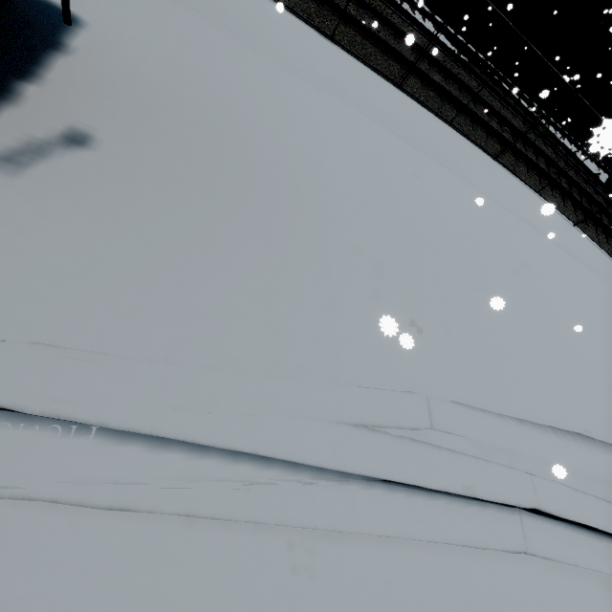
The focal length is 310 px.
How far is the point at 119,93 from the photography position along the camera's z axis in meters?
3.00

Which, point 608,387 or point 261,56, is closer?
point 261,56

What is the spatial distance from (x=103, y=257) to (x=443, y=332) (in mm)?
3620

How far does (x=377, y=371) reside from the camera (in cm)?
301

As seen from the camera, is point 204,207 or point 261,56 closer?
point 204,207

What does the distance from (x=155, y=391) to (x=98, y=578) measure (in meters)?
1.02

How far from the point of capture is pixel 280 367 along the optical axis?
2535mm

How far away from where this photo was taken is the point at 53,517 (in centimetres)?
173

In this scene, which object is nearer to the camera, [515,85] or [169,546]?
[169,546]

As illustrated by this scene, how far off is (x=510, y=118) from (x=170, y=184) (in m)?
15.5

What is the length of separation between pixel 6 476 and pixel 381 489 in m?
2.61

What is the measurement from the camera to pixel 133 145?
280 cm

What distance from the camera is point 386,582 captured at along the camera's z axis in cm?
244

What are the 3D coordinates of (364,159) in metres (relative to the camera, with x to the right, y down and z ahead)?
(0.93, -2.32, 4.83)

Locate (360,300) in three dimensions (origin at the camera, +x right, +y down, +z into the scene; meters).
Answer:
(0.60, -0.06, 3.35)

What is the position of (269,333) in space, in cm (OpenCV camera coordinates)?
(-31, 23, 261)

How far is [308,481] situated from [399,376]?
134 centimetres

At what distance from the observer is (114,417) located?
1.83 metres

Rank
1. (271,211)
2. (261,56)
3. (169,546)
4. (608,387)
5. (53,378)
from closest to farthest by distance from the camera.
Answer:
(53,378)
(169,546)
(271,211)
(261,56)
(608,387)

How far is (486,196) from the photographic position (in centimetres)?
743

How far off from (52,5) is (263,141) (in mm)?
2372

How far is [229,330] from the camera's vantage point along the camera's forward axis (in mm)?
2463

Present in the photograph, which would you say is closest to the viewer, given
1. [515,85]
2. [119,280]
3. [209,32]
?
[119,280]
